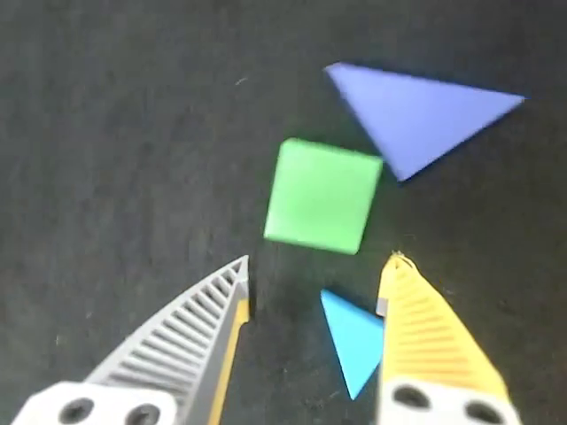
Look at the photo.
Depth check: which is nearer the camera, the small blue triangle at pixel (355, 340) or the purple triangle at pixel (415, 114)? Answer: the purple triangle
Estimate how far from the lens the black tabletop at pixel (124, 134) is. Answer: 14.3 cm
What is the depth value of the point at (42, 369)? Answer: 17.2 cm
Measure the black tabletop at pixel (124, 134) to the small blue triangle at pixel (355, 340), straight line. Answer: 11.5 cm
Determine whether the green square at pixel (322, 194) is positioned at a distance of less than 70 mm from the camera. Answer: no
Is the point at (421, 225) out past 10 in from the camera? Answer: no
